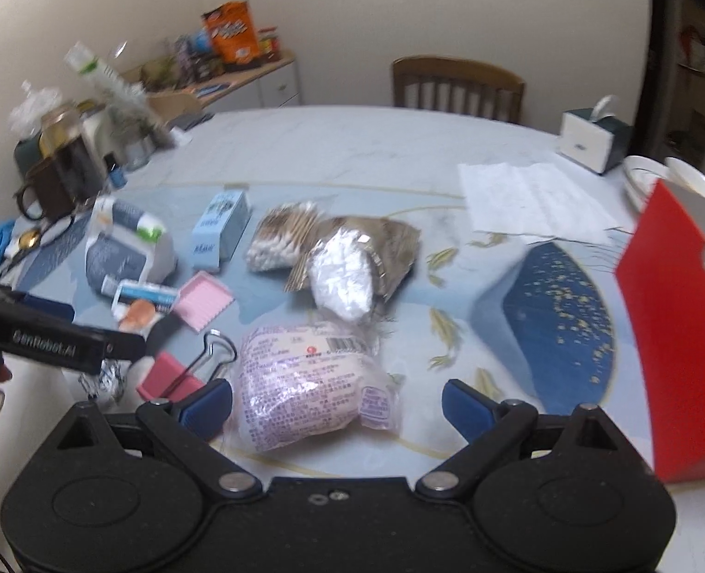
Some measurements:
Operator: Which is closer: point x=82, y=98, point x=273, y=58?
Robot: Point x=82, y=98
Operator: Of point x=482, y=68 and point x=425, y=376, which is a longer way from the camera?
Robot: Point x=482, y=68
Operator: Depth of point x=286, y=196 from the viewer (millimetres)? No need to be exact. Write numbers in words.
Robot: Three hundred sixty-three millimetres
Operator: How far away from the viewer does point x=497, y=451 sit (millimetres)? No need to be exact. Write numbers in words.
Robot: Sixty-six millimetres
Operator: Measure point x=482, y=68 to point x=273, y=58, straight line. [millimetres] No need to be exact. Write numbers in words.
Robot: Seven hundred four millimetres
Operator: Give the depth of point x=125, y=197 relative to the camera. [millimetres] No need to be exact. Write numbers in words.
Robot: Four hundred eighteen millimetres
